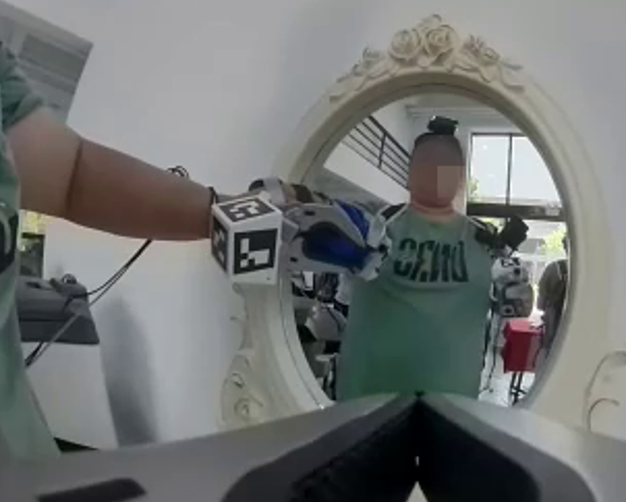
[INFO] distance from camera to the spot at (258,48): 626 mm
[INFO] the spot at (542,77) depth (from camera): 290 mm
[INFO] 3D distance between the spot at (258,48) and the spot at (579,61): 612 mm
